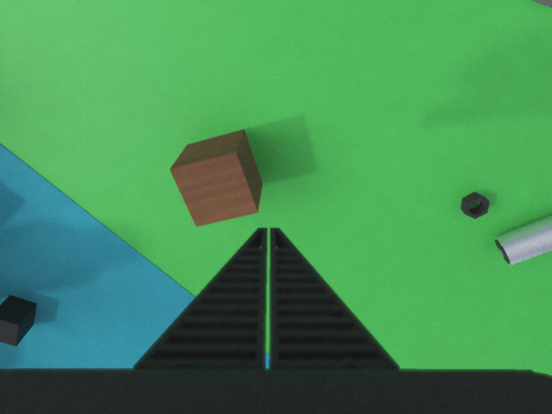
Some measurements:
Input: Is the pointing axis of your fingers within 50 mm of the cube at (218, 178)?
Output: yep
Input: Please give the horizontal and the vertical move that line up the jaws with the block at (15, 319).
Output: 177 mm left, 117 mm down
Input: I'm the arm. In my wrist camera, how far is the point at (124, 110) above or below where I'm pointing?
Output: 25 mm up
